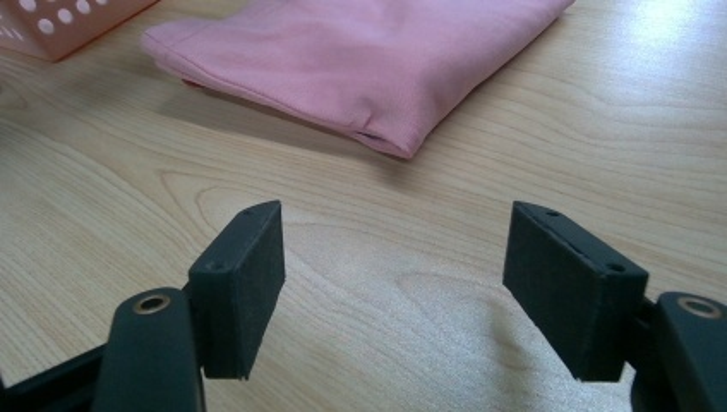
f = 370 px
| camera-nearest of point (474, 163) and point (511, 57) | point (474, 163) |
| Euclidean point (129, 285)–point (511, 57) | 0.201 m |
| camera depth of point (129, 285) | 0.143 m |
| point (220, 21) camera distance | 0.203 m |
| point (474, 163) to point (210, 220) dist | 0.114 m |
| point (638, 78) depth value | 0.175 m |
